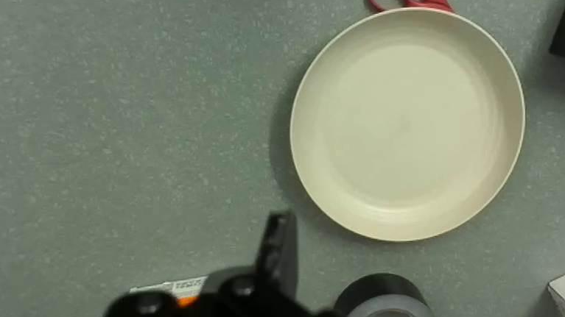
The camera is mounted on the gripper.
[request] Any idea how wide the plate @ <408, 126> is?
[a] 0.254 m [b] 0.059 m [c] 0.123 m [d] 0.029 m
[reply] a
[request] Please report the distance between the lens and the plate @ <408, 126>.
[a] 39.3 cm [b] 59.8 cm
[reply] b
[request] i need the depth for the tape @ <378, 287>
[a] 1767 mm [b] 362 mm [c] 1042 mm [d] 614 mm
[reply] d
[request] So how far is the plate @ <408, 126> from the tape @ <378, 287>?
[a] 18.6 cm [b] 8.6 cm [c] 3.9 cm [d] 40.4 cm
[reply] a
